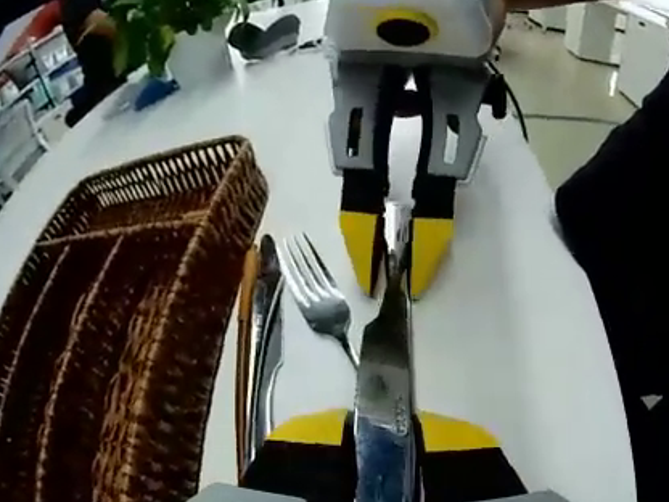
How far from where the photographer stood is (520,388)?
0.141 metres

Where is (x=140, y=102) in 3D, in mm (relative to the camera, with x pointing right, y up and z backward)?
(-442, 319, -612)

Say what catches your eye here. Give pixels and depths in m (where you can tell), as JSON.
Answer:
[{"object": "brown wicker basket", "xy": [126, 345], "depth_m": 0.200}, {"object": "white round table", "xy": [528, 312], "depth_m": 0.166}, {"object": "steel table knife", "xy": [381, 377]}, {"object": "wooden-handled utensil", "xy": [248, 345], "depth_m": 0.189}, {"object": "fork", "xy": [319, 288], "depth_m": 0.211}]

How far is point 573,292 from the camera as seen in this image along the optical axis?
16.6 cm

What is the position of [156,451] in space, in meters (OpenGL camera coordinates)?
(-0.085, -0.090, -0.121)

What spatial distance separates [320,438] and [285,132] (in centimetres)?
32.9

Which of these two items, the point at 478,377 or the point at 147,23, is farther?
the point at 147,23

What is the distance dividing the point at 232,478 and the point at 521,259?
0.212m

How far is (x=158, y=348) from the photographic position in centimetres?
14.0

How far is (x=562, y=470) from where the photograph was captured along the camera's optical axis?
0.107 meters

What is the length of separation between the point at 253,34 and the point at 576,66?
8.989ft

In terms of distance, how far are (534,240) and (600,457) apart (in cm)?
14.5

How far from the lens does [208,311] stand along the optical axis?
185 mm

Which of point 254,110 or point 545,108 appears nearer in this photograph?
point 254,110

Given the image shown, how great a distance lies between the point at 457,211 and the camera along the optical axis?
0.228 m

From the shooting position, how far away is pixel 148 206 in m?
0.307

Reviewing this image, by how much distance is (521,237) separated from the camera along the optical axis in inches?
7.91

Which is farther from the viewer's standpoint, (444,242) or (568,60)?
(568,60)
